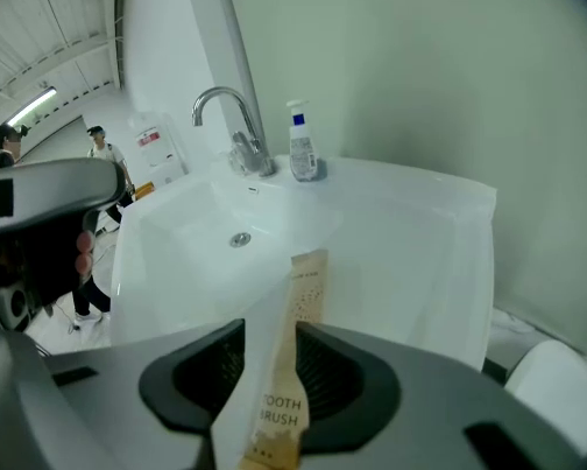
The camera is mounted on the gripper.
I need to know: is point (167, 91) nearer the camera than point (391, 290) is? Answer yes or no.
No
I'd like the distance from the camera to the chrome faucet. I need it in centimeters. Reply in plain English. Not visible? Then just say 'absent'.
Approximately 40.4 centimeters.
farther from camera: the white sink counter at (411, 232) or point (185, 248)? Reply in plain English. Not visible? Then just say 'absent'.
The farther one is point (185, 248).
